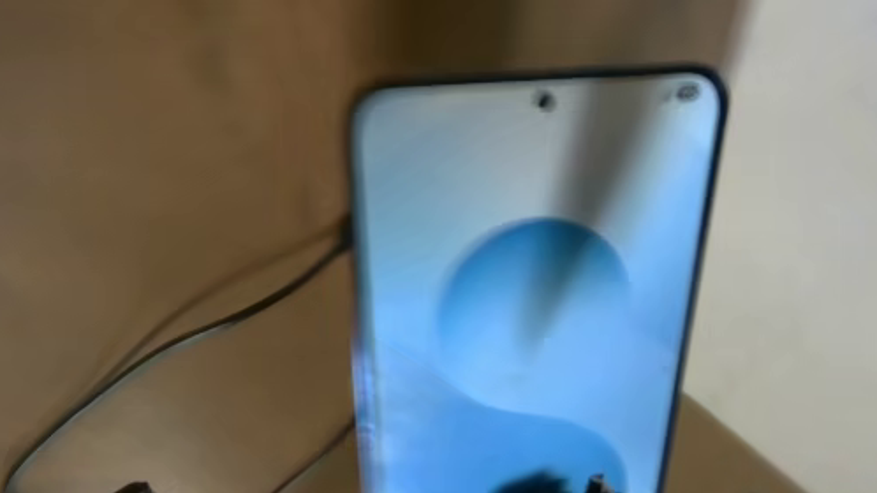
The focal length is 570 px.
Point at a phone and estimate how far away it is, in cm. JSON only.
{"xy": [534, 178], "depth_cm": 10.9}
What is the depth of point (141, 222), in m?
0.235
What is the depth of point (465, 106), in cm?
10.2
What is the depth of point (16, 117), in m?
0.182
